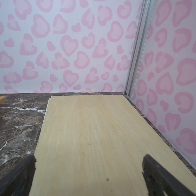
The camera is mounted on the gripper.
Q: distance from fingertips to the plywood board @ (93, 136)? In metres, please. Digits only.
A: 0.184
